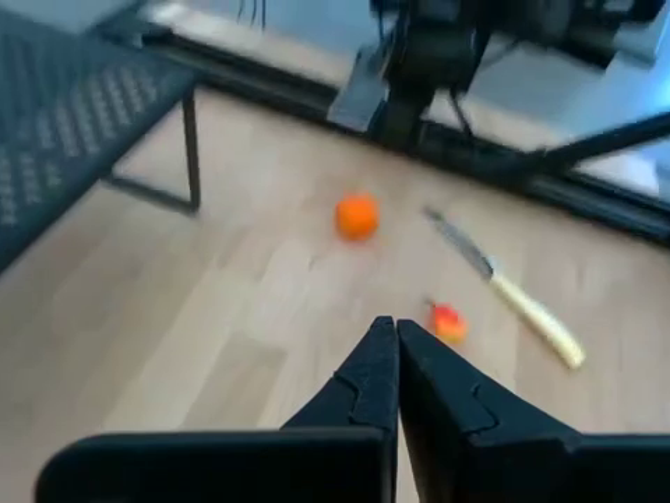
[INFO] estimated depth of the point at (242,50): 24.3 inches
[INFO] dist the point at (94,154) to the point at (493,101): 21.9 inches
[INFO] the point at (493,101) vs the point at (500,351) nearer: the point at (500,351)
